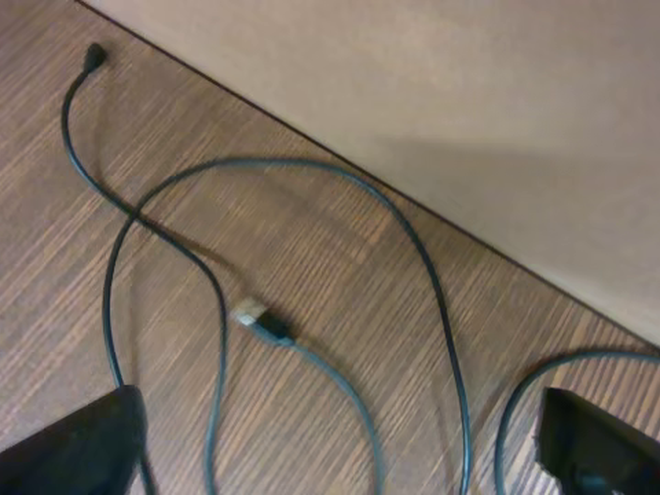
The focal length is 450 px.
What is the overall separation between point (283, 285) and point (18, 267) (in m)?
0.144

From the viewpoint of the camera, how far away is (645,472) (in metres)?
0.063

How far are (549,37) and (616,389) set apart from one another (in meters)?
0.194

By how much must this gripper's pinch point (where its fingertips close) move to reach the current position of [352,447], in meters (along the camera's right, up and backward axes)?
(0.008, -0.066, -0.129)

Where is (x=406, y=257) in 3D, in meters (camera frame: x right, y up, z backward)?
(0.043, -0.006, -0.251)

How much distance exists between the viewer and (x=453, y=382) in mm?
233

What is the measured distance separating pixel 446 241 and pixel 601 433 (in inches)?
7.33

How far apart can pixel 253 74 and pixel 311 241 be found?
3.92 inches

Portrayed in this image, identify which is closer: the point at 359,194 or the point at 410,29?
the point at 410,29

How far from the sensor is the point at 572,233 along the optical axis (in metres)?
0.200

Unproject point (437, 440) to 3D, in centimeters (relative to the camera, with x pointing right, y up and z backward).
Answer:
(5.5, -9.9, -22.5)

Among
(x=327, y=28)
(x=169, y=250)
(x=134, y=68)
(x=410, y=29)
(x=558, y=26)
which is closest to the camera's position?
(x=558, y=26)

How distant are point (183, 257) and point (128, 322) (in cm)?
4.4

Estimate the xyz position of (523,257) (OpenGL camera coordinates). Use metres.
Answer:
(0.108, -0.006, -0.243)

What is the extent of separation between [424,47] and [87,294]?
0.685 feet

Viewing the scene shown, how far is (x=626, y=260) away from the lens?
0.192 metres

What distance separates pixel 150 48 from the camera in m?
0.287

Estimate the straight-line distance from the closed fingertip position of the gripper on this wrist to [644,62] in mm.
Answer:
122

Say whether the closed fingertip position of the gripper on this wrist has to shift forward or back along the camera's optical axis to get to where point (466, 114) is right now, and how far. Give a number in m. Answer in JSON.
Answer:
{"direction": "forward", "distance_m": 0.084}

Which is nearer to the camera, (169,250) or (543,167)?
(543,167)

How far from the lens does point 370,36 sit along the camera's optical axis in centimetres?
17.5

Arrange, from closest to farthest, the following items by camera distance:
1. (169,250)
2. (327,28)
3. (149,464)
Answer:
1. (327,28)
2. (149,464)
3. (169,250)

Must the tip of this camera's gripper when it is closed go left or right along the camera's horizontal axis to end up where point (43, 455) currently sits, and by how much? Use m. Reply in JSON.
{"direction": "left", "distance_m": 0.045}

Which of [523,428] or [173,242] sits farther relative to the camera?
[173,242]

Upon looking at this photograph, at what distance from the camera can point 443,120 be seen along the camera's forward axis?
0.189m

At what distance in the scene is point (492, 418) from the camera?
228mm

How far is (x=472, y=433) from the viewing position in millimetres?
226
